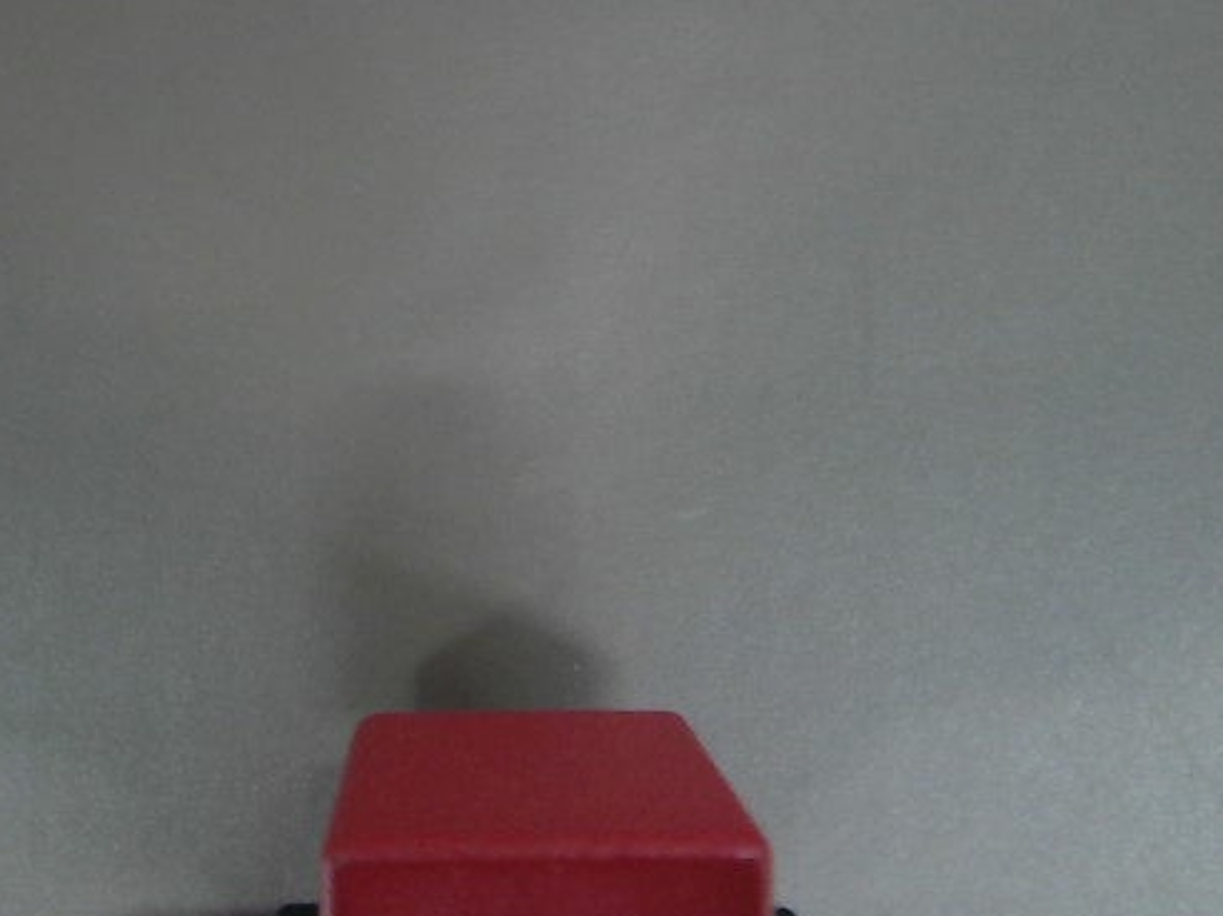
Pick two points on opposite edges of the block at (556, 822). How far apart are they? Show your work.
Actual size ≈ 5.0 cm
Endpoints: (333, 822), (752, 822)
Size in pixels = 752 − 333 = 419 px
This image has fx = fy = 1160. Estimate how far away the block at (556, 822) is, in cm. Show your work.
Distance from the camera = focal length × actual size ÷ size in pixels = 1160 × 5.0 ÷ 419 = 13.8 cm
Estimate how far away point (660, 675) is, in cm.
18.9
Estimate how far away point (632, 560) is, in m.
0.189
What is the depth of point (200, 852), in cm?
18.6
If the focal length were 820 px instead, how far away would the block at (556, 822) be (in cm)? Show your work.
Distance from the camera = focal length × actual size ÷ size in pixels = 820 × 5.0 ÷ 419 = 9.8 cm
